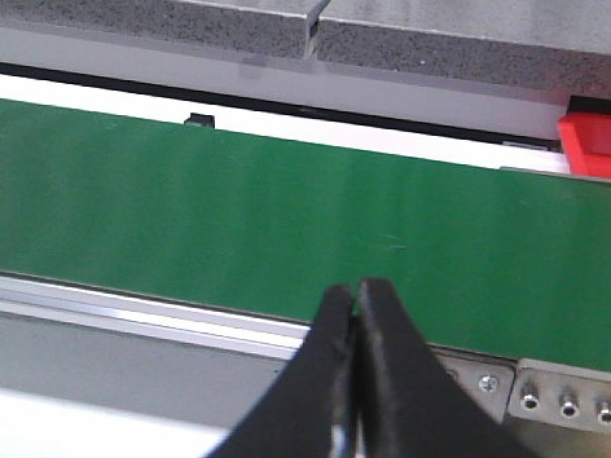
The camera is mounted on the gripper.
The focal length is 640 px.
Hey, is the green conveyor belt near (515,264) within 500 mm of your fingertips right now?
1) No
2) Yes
2) Yes

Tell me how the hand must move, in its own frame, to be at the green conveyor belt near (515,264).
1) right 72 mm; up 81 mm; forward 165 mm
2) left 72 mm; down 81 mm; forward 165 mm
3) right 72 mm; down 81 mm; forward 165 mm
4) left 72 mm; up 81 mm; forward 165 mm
3) right 72 mm; down 81 mm; forward 165 mm

